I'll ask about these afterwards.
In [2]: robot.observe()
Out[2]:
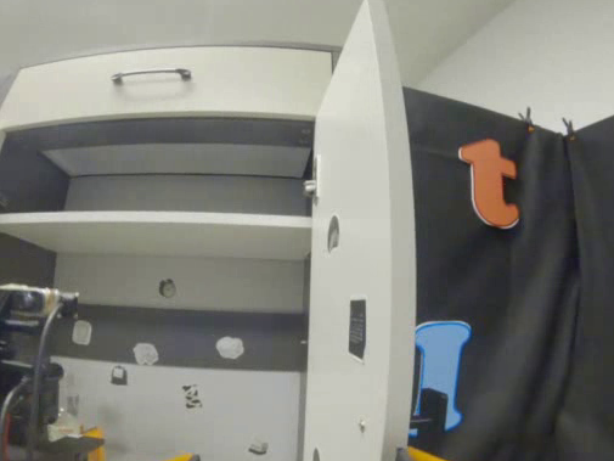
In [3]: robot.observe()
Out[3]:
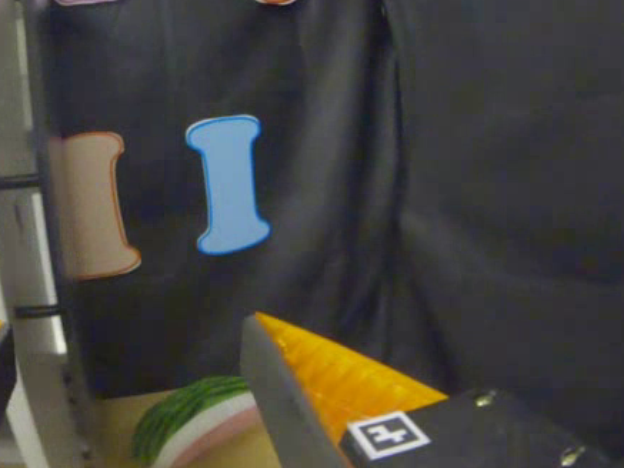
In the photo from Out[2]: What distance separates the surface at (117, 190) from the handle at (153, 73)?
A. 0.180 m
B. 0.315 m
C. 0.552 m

B

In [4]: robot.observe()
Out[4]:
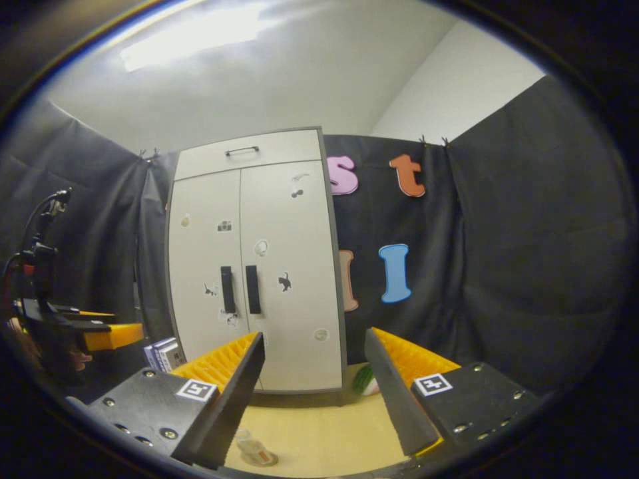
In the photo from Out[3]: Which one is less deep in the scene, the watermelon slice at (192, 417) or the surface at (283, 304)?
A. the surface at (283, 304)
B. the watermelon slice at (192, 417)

B

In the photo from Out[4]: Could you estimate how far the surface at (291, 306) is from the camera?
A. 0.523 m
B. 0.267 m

A

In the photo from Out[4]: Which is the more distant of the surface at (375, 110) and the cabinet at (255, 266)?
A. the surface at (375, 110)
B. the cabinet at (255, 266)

A

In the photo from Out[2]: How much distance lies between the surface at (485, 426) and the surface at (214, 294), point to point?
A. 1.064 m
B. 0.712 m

B

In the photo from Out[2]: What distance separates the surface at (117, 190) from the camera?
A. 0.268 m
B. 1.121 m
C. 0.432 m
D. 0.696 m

D

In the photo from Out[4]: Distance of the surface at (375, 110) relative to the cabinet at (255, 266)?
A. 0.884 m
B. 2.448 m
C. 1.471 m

B

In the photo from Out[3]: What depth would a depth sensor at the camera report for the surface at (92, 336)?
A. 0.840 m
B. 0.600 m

A

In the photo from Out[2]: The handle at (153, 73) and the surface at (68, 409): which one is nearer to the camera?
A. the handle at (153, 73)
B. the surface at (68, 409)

A

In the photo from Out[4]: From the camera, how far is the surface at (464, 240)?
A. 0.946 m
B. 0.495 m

A

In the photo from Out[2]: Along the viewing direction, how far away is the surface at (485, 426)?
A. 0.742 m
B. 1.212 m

A

